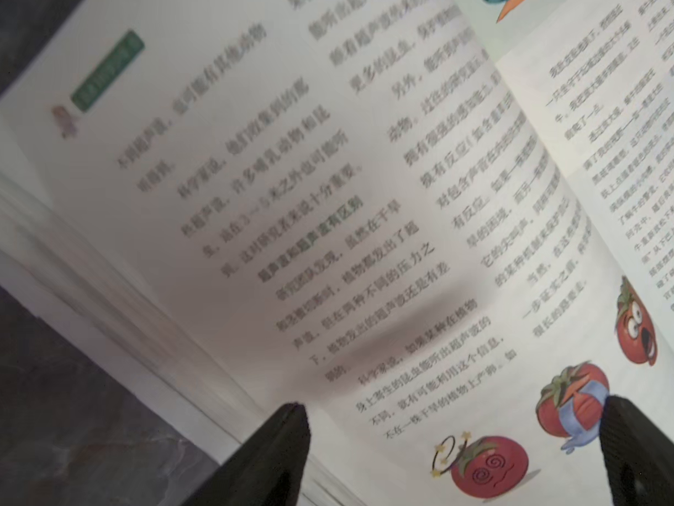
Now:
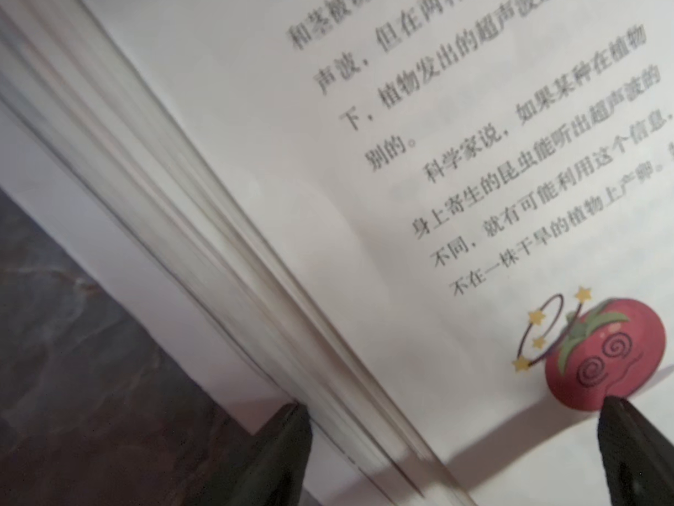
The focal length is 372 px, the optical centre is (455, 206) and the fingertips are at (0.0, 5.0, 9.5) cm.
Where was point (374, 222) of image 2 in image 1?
[335, 406]
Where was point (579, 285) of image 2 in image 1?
[463, 430]
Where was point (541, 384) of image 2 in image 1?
[451, 484]
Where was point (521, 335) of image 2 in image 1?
[432, 458]
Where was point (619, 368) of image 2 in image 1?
[499, 473]
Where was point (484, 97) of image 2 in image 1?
[386, 344]
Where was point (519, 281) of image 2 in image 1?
[425, 430]
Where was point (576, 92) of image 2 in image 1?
[439, 336]
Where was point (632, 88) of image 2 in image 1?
[473, 330]
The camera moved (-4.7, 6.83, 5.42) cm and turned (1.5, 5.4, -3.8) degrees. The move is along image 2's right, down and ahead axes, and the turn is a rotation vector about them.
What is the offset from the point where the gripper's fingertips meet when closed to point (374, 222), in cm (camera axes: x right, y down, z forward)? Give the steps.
Same point in image 1: (335, 406)
Lens distortion: small, but non-square pixels can throw off triangulation
Depth by eye ≈ 8.4 cm
Right of the camera = (x - centre x) · depth / focal length = (374 - 455) · 8.4 / 372 = -1.8 cm
Down from the camera = (y - centre y) · depth / focal length = (222 - 206) · 8.4 / 372 = 0.4 cm
From the fingertips = (right, down, depth) - fingertips = (-1.8, 0.4, 8.4) - (0.0, 5.0, 9.5) = (-1.8, -4.6, -1.1) cm
Would the fingertips close on that exact spot? no
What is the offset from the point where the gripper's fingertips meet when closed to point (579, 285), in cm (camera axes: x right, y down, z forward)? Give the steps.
Same point in image 1: (463, 430)
Lens distortion: small
With the camera's turn undone = (463, 430) rotated by (-1.5, -5.4, 3.8) degrees = (412, 443)
Shift in x = 412 - 579 = -167 px
Pixels from centre = 412 - 455 = -43 px
Depth = (focal length · move right - pixels from centre · move ahead) / shift = (372 · (-4.7) - (-43) · 5.42) / (-167) = (-1748.4 - (-233.06)) / (-167) = -1515.34 / (-167) = 9.1 cm
Right of the camera = (x - centre x) · depth / focal length = (579 - 455) · 9.1 / 372 = 3.0 cm
Down from the camera = (y - centre y) · depth / focal length = (285 - 206) · 9.1 / 372 = 1.9 cm
From the fingertips = (right, down, depth) - fingertips = (3.0, 1.9, 9.1) - (0.0, 5.0, 9.5) = (3.0, -3.1, -0.4) cm
Would the fingertips close on that exact spot? no
